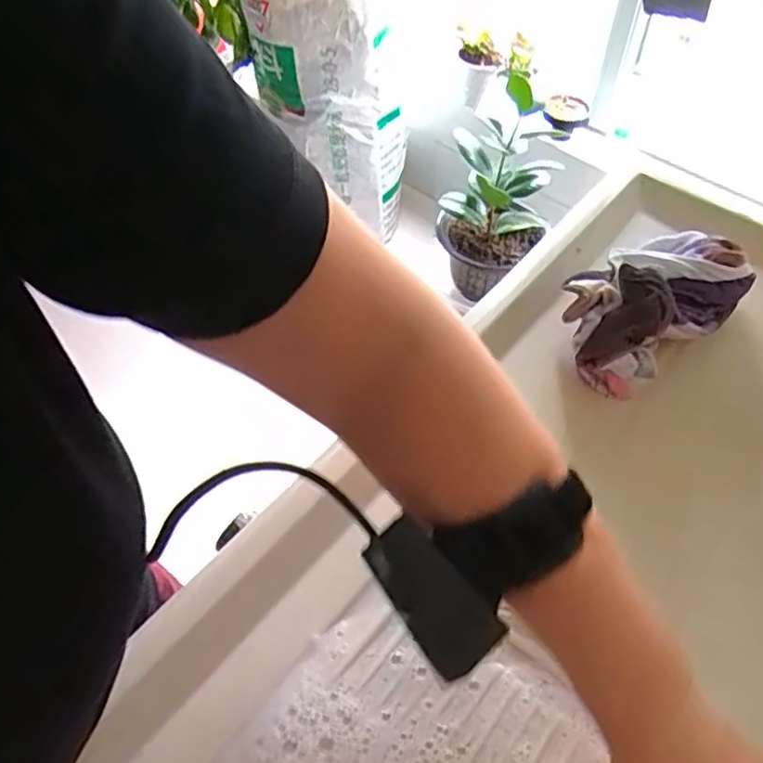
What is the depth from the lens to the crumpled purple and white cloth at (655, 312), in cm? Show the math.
Edge pixels: (577, 374), (743, 250)
Actual size across the view: about 16.3 cm
Size in the image = sqrt((743 - 577)^2 + (374 - 250)^2) = 207 px
Focal length: about 660 px
Depth = focal length * actual size / size in the image = 660 * 16.3 / 207 = 52.0 cm
